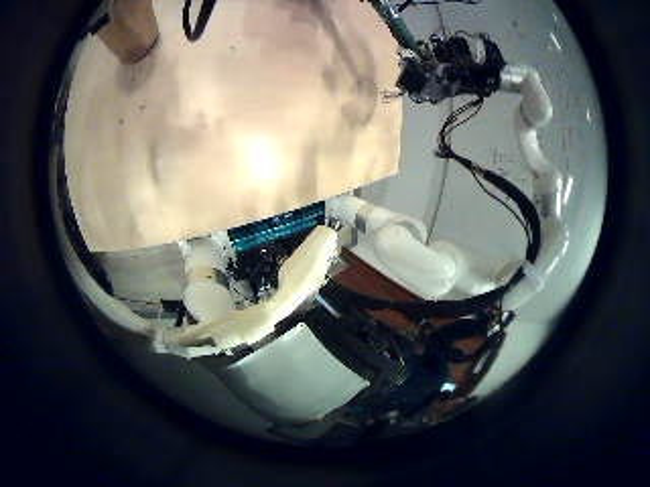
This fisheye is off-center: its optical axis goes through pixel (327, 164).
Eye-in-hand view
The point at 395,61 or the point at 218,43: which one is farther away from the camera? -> point at 395,61
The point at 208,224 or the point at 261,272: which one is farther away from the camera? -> point at 261,272
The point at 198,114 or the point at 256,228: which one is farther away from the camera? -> point at 256,228
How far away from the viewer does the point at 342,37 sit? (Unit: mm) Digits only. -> 396
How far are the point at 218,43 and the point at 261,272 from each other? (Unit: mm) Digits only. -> 646
